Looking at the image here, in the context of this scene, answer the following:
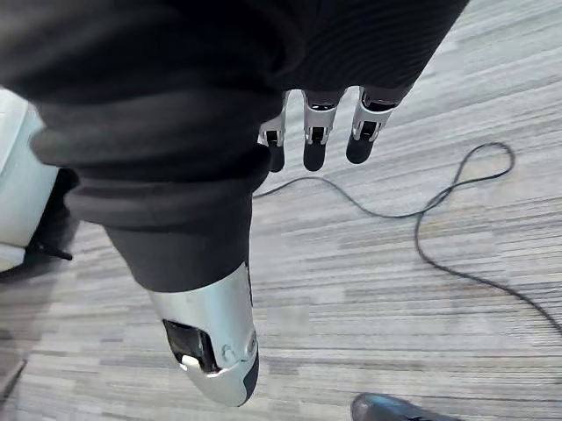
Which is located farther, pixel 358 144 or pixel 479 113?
pixel 479 113

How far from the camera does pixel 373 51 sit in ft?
0.233

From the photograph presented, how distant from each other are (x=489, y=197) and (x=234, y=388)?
608 millimetres

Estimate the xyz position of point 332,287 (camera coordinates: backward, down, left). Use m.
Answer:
(-0.569, 0.143, -0.124)

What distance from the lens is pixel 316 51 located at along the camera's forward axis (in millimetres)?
69

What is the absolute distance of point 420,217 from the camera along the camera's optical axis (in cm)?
54.9

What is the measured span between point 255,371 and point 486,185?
61.1 centimetres

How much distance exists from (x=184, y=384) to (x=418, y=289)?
0.572 meters

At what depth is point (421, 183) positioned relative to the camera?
0.575m

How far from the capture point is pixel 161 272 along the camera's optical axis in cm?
6.0

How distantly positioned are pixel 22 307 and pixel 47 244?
0.880ft

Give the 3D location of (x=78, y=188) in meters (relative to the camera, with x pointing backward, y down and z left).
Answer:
(-0.056, -0.007, 0.042)

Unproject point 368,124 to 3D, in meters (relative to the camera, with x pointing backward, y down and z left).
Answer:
(-0.143, -0.052, -0.051)

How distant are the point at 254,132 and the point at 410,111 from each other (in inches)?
28.55

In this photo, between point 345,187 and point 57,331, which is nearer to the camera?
point 345,187

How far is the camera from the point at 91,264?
956 mm

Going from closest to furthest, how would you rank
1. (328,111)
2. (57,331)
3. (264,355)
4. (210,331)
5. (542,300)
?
1. (210,331)
2. (328,111)
3. (542,300)
4. (264,355)
5. (57,331)

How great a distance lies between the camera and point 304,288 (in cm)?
59.3

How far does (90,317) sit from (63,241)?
43.2 cm

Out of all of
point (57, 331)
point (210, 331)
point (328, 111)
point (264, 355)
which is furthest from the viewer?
point (57, 331)

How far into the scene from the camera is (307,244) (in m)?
0.633

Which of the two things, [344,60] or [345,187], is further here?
[345,187]

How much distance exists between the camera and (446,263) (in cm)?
49.8
